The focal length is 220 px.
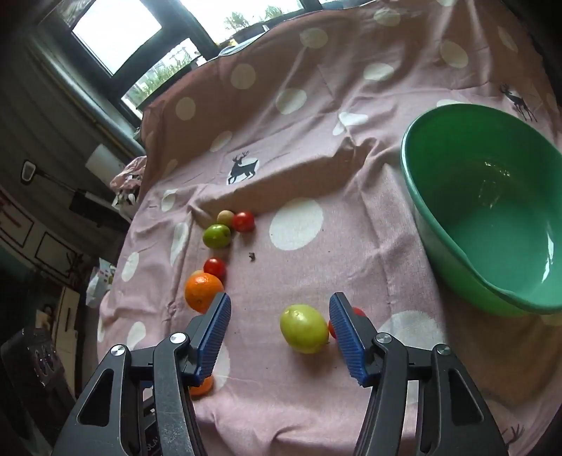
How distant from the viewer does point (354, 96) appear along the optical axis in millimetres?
310

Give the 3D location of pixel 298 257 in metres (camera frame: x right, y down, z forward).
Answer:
(0.019, 0.018, 0.226)

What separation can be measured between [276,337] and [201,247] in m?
0.17

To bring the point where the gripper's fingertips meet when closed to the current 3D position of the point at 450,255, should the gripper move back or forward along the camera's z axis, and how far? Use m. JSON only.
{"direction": "back", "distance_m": 0.041}

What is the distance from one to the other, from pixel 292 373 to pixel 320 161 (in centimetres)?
22.7

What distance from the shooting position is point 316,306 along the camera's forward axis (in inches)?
7.42

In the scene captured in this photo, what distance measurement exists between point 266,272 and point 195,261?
114 mm

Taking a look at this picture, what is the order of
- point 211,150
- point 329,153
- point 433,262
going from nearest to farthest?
1. point 433,262
2. point 329,153
3. point 211,150

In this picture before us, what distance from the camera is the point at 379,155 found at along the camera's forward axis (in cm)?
19.5

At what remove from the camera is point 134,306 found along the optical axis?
0.31 m

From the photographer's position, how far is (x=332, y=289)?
189 mm

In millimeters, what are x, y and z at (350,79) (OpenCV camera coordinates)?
(139, -323, 327)

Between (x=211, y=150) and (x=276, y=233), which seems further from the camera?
(x=211, y=150)

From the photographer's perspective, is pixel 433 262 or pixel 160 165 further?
pixel 160 165

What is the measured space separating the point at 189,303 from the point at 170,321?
4.7 centimetres

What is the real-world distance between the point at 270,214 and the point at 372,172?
5.43 inches

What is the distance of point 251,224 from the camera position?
270 mm

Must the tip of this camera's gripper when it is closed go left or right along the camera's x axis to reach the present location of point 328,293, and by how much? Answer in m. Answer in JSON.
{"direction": "right", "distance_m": 0.042}

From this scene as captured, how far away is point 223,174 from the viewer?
38.3cm

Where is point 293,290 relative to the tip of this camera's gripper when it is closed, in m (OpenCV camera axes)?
(0.012, 0.012, 0.079)

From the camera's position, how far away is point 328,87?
0.34 m

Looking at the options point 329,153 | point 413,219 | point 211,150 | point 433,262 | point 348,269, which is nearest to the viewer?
point 433,262

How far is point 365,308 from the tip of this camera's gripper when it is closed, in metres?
0.08

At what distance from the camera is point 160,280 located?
12.26 inches

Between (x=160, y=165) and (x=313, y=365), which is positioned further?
(x=160, y=165)

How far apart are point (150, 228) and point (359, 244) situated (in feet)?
1.35

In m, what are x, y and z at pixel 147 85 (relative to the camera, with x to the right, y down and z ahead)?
(-0.798, -0.935, 0.864)
